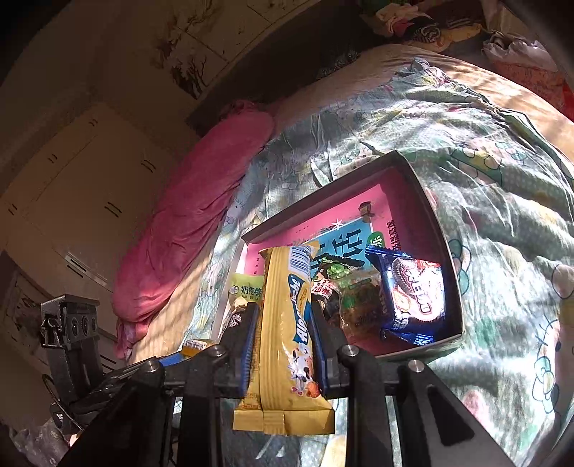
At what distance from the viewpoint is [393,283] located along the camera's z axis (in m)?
0.129

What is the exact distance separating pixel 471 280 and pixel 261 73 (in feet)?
7.005

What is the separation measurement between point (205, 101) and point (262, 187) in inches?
79.79

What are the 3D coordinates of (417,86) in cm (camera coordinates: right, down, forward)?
(30.7, -38.1, 32.8)

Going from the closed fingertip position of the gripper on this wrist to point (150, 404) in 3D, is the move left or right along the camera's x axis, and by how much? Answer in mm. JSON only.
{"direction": "left", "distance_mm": 43}

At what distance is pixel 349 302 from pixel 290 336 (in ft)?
0.305

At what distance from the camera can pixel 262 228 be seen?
0.376m

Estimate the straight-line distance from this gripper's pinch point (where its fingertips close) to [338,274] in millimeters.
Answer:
91

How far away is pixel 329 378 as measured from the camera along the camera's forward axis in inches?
2.65

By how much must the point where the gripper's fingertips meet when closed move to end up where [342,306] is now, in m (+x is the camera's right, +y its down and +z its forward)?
(0.045, 0.007, 0.039)

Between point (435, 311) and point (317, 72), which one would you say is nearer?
point (435, 311)

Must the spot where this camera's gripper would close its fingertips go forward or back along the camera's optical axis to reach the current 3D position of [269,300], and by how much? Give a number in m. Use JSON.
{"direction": "back", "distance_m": 0.029}

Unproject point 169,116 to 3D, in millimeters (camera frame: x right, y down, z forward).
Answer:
(-1391, -1630, 2034)

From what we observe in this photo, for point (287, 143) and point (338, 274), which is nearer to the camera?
point (338, 274)

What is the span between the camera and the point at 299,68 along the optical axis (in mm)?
1375

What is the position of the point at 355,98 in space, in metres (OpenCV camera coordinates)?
(0.181, -0.388, 0.442)

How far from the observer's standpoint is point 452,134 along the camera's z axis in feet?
0.690

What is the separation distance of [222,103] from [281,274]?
2.351 metres

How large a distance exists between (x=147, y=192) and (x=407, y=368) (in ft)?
9.472

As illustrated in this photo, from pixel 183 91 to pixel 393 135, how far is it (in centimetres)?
252.4

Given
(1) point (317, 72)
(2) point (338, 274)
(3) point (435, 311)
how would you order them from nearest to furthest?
(3) point (435, 311) → (2) point (338, 274) → (1) point (317, 72)

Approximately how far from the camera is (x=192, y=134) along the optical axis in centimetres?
220.2

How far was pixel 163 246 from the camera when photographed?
675mm

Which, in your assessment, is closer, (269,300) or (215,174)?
(269,300)

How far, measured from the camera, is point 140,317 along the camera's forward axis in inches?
25.44

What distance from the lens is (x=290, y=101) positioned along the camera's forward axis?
1292 mm

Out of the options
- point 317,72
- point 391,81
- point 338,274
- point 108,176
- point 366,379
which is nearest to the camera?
point 366,379
